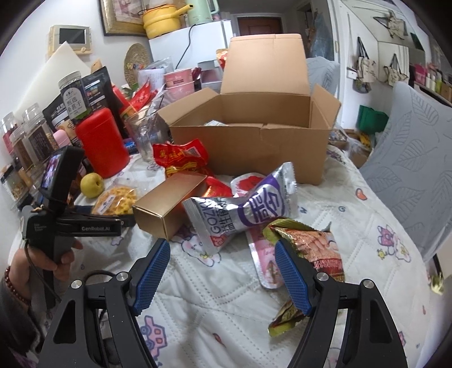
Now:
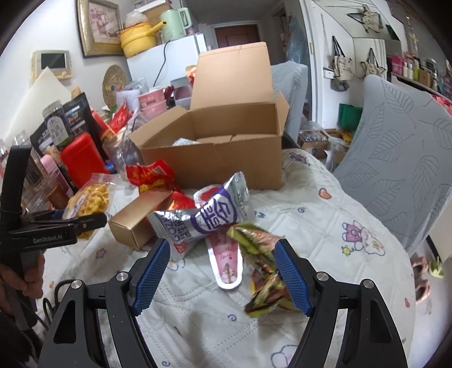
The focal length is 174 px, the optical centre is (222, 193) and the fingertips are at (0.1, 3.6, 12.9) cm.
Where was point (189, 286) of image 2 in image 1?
[230, 285]
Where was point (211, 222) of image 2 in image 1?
[259, 214]
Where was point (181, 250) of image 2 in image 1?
[218, 244]
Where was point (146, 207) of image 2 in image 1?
[178, 191]
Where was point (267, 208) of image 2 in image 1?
[308, 204]
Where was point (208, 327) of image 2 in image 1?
[256, 333]
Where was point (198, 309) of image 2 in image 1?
[242, 313]
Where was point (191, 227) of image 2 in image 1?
[237, 219]
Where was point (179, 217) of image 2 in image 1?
[223, 206]
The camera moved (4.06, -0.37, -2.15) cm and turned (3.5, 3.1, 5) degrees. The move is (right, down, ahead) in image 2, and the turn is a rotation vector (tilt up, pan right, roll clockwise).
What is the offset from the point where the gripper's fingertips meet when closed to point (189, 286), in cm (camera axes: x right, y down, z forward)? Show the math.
In image 1: (230, 285)
Lens distortion: too large to triangulate
Depth by eye ~ 16.0 cm
Right of the camera ~ -3.4 cm
Down from the camera ~ 9.6 cm
Offset = (right, down, depth) - fingertips = (-3.4, 9.6, 16.0) - (0.1, 3.6, 12.9) = (-3.5, 6.0, 3.1) cm
Would closing now pinch that exact spot? no
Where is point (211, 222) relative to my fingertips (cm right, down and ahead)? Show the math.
In image 1: (259, 214)
Lens distortion: small
Without the rotation = (259, 214) rotated by (-3.5, -3.1, -5) degrees = (252, 222)
Shift in x = 252 - 211 = 41 px
Pixels from centre = 252 - 222 = 30 px
Depth = (focal length * move right - pixels from centre * move ahead) / shift = (174 * 4.06 - 30 * (-2.15)) / 41 = (706.44 - (-64.5)) / 41 = 770.94 / 41 = 18.8 cm
Right of the camera = (x - centre x) * depth / focal length = (211 - 222) * 18.8 / 174 = -1.2 cm
Down from the camera = (y - centre y) * depth / focal length = (222 - 193) * 18.8 / 174 = 3.1 cm
Offset = (right, down, depth) - fingertips = (-1.2, 3.1, 18.8) - (0.1, 3.6, 12.9) = (-1.3, -0.5, 5.9) cm
Would closing now pinch that exact spot? no
